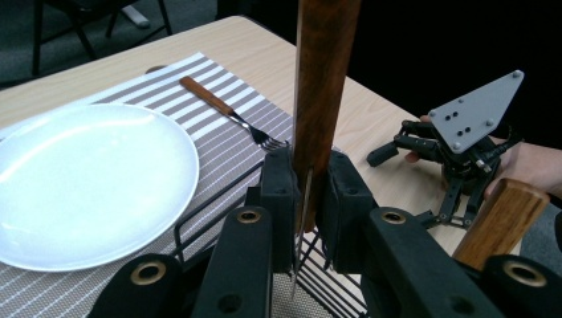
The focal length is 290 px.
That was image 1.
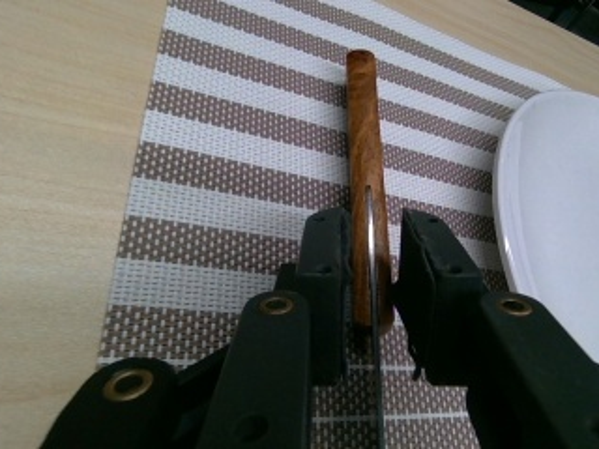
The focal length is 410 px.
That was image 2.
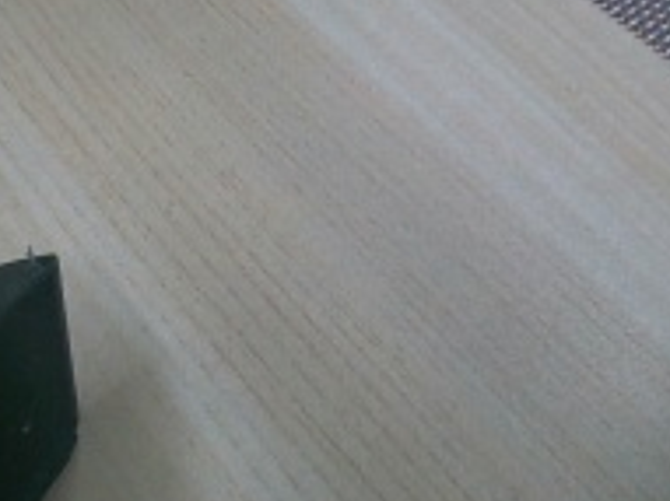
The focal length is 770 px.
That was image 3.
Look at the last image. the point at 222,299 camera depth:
0.105 m.
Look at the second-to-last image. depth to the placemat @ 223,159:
0.121 m.
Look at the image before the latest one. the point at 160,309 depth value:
0.098 m.
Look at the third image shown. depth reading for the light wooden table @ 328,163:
0.114 m.
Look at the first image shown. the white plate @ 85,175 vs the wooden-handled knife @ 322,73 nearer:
The wooden-handled knife.
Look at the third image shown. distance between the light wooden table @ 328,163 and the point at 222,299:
0.026 m.
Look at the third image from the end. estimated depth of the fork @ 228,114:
0.388 m.
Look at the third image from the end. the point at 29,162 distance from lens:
0.293 m.
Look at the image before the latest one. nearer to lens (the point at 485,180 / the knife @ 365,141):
The knife @ 365,141.
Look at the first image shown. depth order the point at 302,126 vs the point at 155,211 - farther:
The point at 155,211.
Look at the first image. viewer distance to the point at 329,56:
0.065 m.
